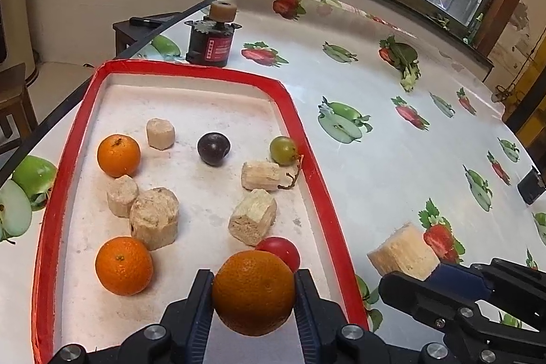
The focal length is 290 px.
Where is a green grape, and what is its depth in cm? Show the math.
Location: (283, 151)
Edges: (279, 136), (287, 165)
Span in the image = √((287 - 279)² + (165 - 136)²) = 30 px
True span ≈ 2.7 cm
Depth = focal length × true span / span in the image = 290 × 2.7 / 30 = 26.1 cm
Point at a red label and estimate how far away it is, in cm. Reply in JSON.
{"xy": [219, 46], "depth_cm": 32.9}
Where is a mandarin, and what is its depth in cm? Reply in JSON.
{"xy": [120, 153], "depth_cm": 19.6}
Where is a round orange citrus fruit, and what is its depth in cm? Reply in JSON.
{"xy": [252, 288], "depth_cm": 10.3}
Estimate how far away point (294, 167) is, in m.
0.266
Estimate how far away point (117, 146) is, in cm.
19.6
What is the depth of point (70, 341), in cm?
13.9
